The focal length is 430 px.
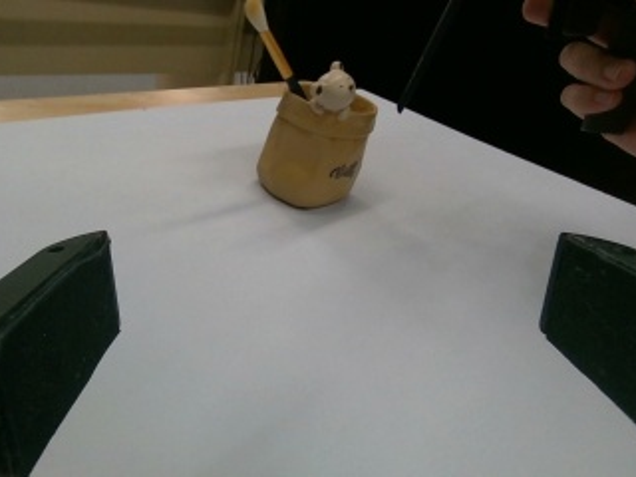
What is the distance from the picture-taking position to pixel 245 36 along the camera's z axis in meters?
1.900

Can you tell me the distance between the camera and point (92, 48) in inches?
56.68

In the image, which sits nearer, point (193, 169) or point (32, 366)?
point (32, 366)

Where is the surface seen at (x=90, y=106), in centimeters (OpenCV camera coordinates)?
(-24.3, -14.1, 44.0)

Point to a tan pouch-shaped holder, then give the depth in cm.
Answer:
(315, 161), 31.1 cm

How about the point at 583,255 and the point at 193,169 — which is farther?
the point at 193,169

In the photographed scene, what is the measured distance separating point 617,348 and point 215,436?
13.9 centimetres

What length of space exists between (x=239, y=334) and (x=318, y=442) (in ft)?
0.209

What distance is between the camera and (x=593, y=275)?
0.279 feet

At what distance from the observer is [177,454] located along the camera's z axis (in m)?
0.155

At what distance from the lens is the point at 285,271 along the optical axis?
264 mm

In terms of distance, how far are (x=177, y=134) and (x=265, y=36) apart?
0.151m

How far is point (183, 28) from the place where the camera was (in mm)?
1662

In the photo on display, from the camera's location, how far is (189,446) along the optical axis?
0.160 m

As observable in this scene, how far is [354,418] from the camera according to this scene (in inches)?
7.50

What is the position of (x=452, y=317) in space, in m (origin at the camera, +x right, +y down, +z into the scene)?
(0.082, 0.048, 0.272)

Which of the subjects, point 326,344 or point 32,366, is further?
point 326,344

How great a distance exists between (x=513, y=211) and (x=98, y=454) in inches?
16.19
